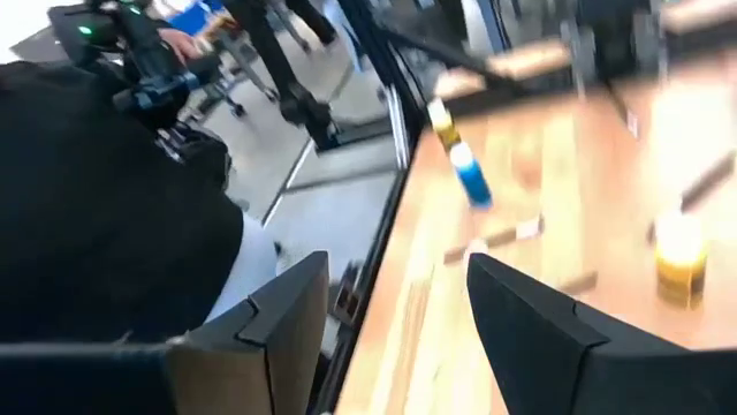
| viewer distance to the surface at (525, 244) | 484 mm. |
| the surface at (312, 213) vs the surface at (399, 390) nearer | The surface at (399, 390). |
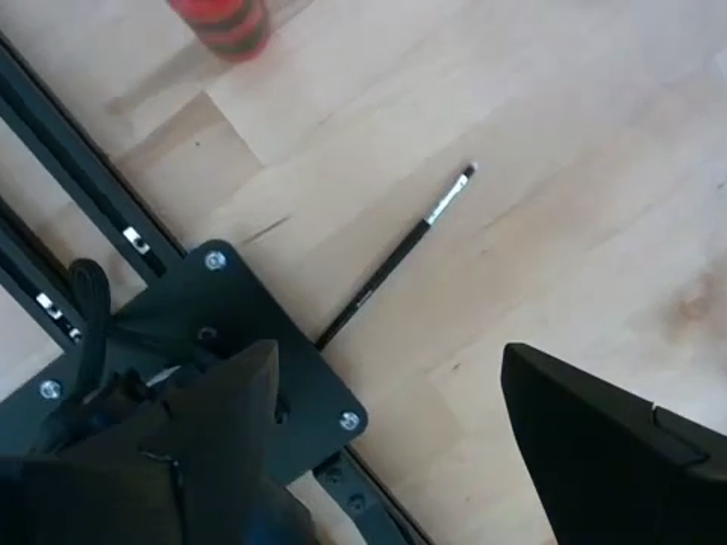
| viewer distance to the surface at (494, 345) | 278 mm. |
